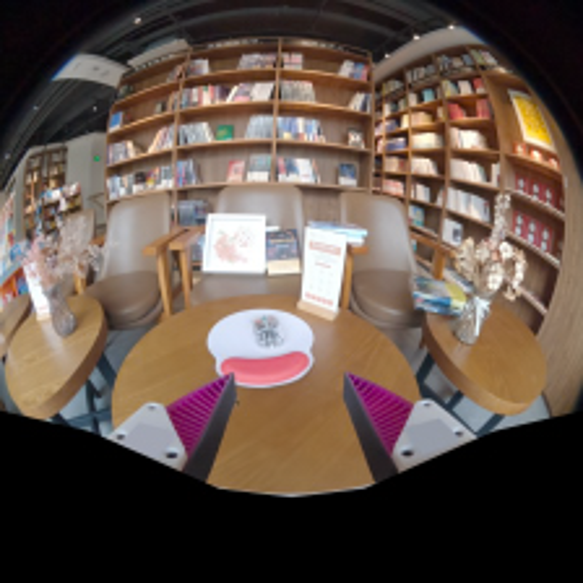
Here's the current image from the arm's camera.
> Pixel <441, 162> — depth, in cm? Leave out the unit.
204.6
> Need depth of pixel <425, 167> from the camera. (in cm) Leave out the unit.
220.2
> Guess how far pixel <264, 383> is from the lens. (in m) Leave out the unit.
0.372
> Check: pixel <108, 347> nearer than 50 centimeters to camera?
No.
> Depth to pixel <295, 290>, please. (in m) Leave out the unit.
0.921
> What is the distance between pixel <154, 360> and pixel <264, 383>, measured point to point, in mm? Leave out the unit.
241
